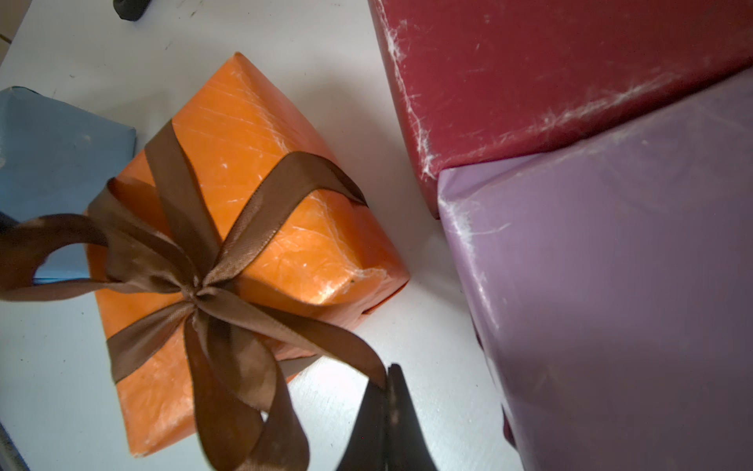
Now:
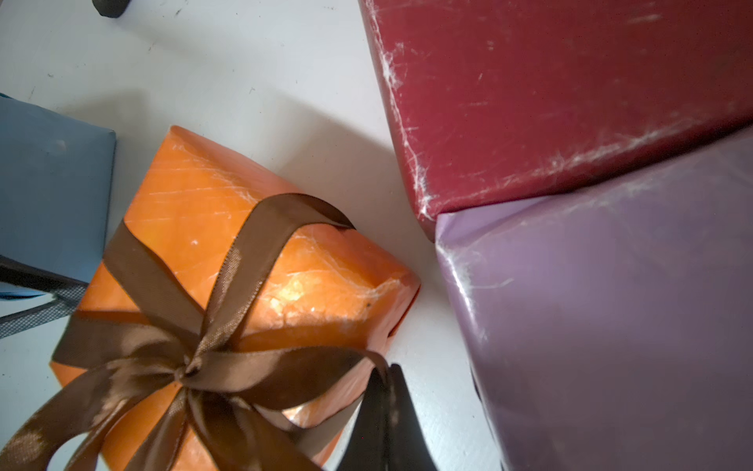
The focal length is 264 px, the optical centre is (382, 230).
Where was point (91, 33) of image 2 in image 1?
[111, 37]
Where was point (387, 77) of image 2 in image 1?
[392, 51]
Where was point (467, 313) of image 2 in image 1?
[467, 259]
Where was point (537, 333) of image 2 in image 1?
[533, 272]
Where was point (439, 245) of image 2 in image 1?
[441, 199]
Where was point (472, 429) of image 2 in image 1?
[476, 396]
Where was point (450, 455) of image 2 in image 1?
[455, 422]
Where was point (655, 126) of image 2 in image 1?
[638, 82]
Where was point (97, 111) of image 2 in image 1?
[117, 108]
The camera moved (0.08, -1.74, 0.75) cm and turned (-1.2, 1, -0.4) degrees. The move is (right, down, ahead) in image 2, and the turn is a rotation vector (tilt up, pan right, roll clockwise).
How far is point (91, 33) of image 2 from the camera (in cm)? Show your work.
Same point in image 1: (111, 37)
Lens distortion: small, but non-square pixels can throw off triangulation
Depth ≈ 28.5 cm
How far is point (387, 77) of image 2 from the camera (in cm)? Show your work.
Same point in image 1: (392, 51)
Lens distortion: small, but non-square pixels can throw off triangulation
Depth ≈ 10.5 cm
